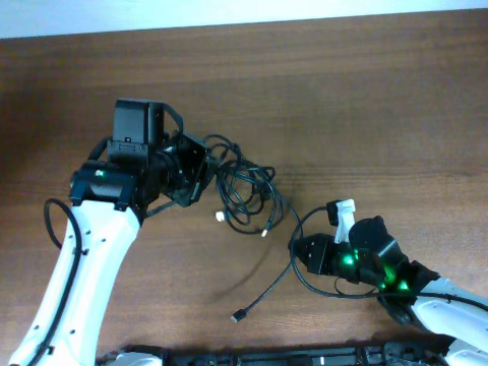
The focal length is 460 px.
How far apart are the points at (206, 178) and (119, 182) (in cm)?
19.8
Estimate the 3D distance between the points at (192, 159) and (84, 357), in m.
0.317
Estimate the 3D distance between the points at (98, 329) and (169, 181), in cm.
23.1
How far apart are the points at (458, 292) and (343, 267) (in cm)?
19.9
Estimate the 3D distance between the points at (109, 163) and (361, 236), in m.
0.360
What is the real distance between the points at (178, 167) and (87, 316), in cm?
25.3
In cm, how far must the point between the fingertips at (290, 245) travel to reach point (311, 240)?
5.7
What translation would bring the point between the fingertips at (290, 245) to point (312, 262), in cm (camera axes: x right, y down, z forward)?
3.4, 1.6, -8.8
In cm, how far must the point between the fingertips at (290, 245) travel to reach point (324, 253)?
10.9
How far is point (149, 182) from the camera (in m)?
0.536
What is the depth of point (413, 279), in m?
0.676
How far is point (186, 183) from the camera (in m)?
0.663
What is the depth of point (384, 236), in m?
0.657
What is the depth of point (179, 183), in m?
0.646
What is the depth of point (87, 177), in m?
0.511
